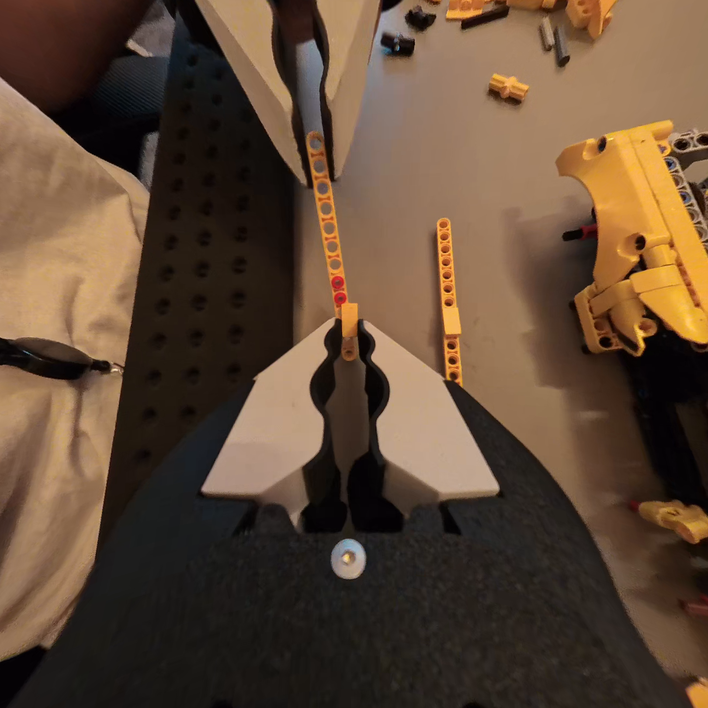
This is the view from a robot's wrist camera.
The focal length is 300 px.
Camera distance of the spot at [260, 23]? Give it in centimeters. about 9.7 cm
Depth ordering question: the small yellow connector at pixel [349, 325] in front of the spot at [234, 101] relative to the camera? yes
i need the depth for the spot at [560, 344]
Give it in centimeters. about 15.3 cm
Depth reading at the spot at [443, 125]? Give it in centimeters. about 19.6 cm
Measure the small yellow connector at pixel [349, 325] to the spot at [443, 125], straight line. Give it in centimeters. about 15.8 cm
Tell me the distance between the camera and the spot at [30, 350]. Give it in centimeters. about 14.8 cm
